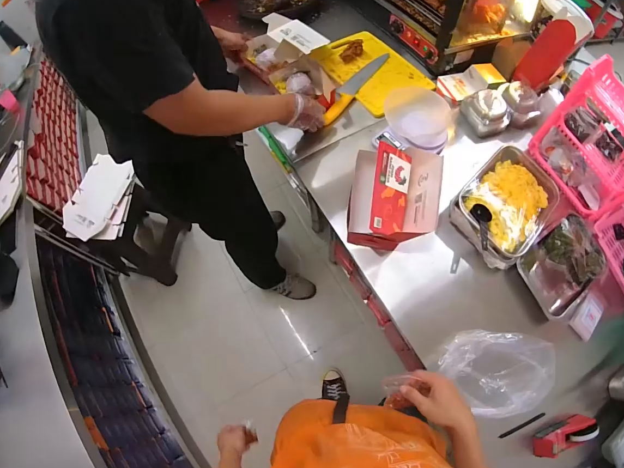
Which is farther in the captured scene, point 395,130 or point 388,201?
point 395,130

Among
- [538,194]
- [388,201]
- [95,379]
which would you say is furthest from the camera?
[95,379]

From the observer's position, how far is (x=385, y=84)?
3.030 ft

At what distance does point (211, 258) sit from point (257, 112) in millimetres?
1120

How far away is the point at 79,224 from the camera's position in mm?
1087

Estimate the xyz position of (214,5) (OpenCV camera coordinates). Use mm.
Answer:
(-441, -984, 1145)

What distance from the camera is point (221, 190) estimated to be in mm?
880

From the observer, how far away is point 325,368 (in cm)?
137.5

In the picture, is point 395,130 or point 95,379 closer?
point 395,130

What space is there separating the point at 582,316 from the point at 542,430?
1.015 ft

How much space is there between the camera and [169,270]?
1.56m

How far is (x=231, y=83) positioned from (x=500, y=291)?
79.7 centimetres

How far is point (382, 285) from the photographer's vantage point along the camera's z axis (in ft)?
2.43

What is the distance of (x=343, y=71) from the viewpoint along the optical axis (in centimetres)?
95.1

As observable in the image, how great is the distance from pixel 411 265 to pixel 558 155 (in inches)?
21.99

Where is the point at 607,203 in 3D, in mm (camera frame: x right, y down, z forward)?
(788, -102, 633)

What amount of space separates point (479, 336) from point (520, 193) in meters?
0.39

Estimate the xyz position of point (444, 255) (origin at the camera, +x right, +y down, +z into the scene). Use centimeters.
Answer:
(31.7, 5.0, 75.6)

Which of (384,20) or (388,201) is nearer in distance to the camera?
(388,201)

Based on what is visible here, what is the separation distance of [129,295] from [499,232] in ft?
5.70

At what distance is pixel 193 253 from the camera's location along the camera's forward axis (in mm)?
1649

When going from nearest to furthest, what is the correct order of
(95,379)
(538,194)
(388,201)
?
(388,201) → (538,194) → (95,379)

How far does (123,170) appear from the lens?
3.827ft
